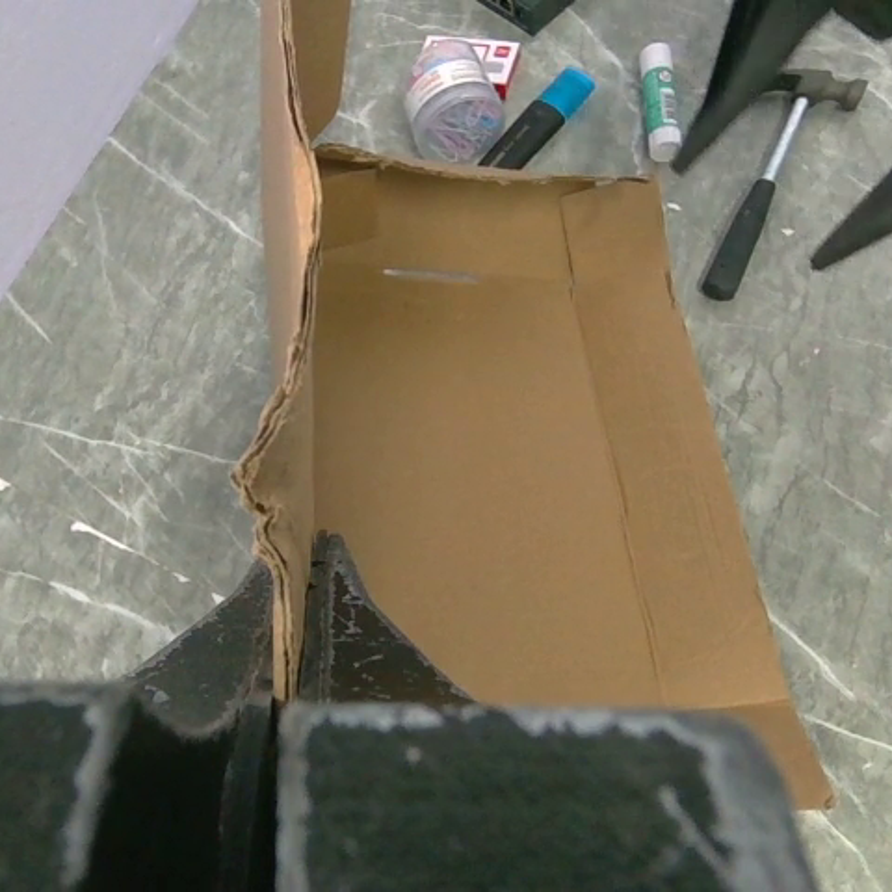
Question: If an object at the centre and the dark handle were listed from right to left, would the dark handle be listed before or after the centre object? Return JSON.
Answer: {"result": "before"}

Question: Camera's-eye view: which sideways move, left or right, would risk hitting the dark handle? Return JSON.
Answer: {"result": "right"}

